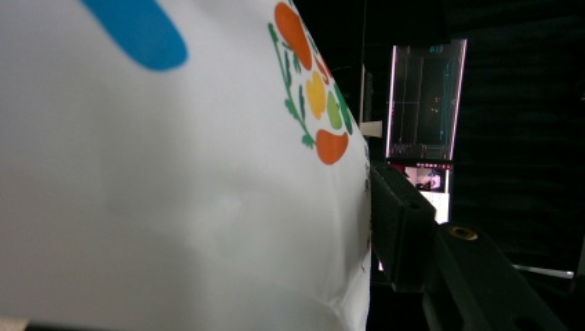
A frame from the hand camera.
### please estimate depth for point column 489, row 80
Around 6.0 feet

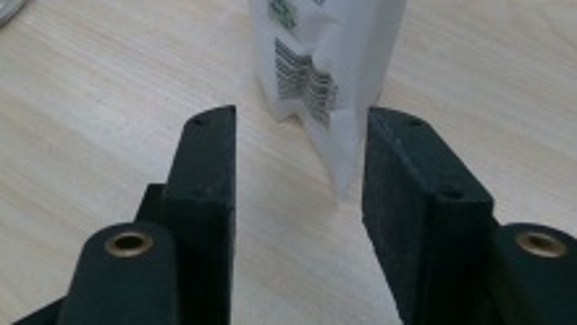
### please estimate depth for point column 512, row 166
Around 0.6 feet

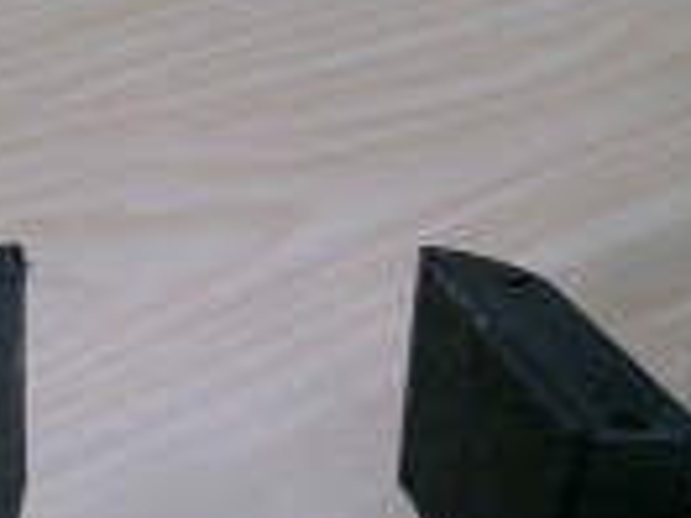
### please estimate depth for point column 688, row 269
Around 1.0 feet

